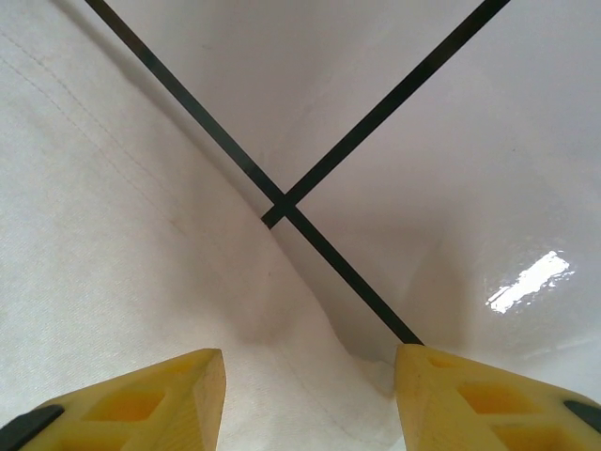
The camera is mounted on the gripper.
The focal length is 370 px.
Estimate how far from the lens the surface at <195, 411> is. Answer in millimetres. ~73 millimetres.
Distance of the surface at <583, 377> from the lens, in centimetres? ~9.3 centimetres.
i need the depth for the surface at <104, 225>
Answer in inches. ~4.4 inches.
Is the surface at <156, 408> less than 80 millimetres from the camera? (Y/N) Y.
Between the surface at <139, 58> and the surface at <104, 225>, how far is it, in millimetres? ~49 millimetres.
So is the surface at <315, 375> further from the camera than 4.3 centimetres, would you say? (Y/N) Y.
